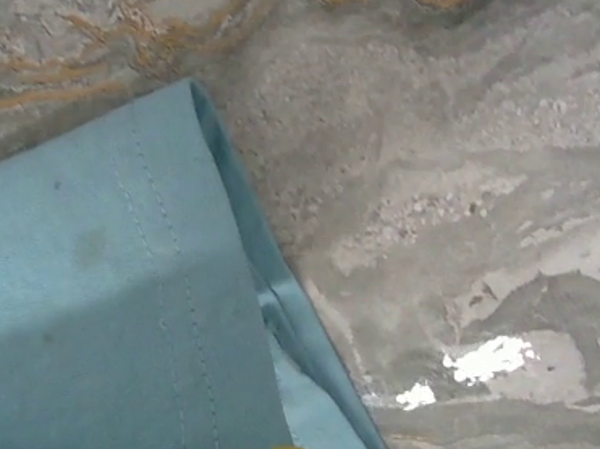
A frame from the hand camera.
Prompt: Depth reading at the point at (332, 131) in cm?
Response: about 14.6 cm

Prompt: What's the camera's distance to the point at (301, 163) in cm?
Response: about 14.7 cm

Prompt: How far from the camera would you say the point at (503, 107) is in cm?
Response: about 14.7 cm

Prompt: closest to cam between the point at (223, 233) and the point at (348, 386)?
Response: the point at (223, 233)

